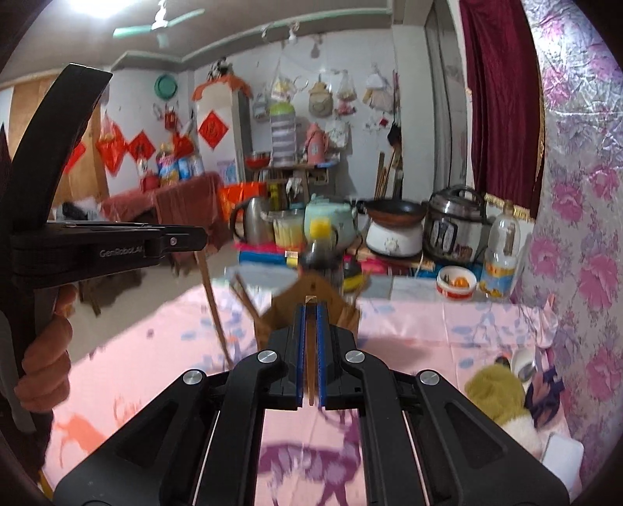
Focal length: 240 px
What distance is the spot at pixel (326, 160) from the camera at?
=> 6.9 ft.
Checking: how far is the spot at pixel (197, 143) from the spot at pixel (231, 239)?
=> 4.3 ft.
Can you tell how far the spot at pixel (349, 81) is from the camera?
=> 6.3 ft.
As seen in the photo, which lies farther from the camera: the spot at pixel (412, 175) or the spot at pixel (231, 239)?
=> The spot at pixel (231, 239).
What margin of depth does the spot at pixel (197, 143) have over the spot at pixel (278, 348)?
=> 8.0 ft.
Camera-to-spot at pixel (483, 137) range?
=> 2.3 ft.
